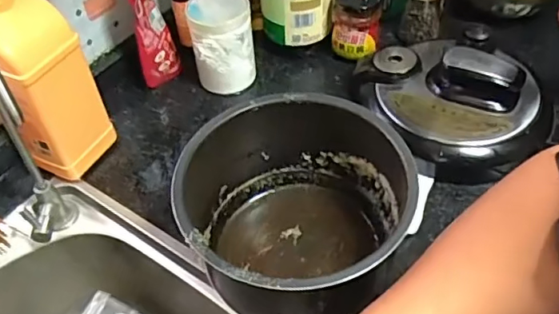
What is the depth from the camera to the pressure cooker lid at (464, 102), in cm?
68.6
